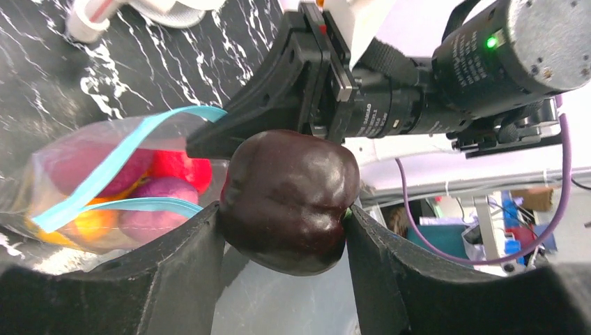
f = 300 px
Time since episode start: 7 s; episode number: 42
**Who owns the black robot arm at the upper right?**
I can't tell who owns the robot arm from a photo.

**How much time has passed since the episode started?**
7 s

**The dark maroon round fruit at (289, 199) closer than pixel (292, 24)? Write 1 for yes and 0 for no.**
1

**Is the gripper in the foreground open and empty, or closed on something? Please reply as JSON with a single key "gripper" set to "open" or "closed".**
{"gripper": "closed"}

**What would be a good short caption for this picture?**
Robot arm and bagged fruit on marbled table

